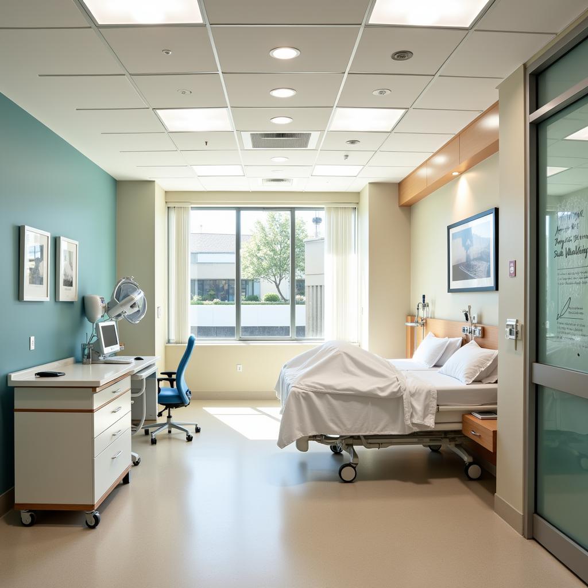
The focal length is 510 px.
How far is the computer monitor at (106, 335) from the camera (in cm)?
476.2
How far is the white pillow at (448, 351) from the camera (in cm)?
486.7
